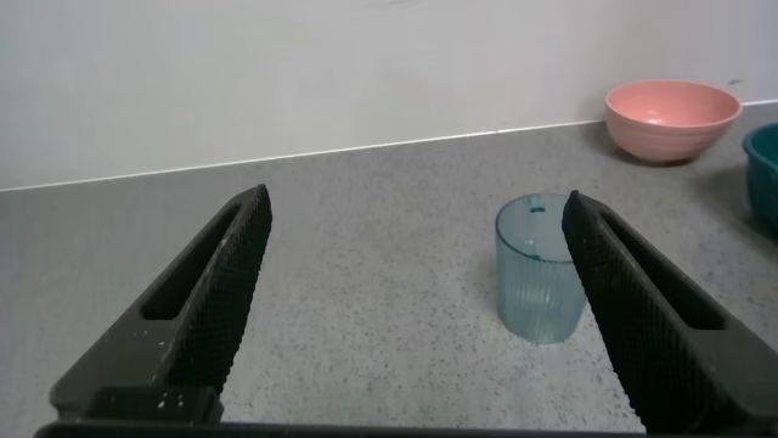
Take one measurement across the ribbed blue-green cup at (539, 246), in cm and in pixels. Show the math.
Real span ~ 12.8 cm
Endpoints: (538, 195), (543, 342)
Span in the image = sqrt((543 - 538)**2 + (342 - 195)**2) = 147 px
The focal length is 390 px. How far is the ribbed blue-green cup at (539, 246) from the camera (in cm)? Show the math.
Depth = focal length * real span / span in the image = 390 * 12.8 / 147 = 34.0 cm
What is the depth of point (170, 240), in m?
0.55
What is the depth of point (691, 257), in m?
0.39
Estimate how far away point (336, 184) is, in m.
0.61
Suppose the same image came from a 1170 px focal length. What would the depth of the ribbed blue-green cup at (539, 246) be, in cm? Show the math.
Depth = focal length * real span / span in the image = 1170 * 12.8 / 147 = 101.9 cm
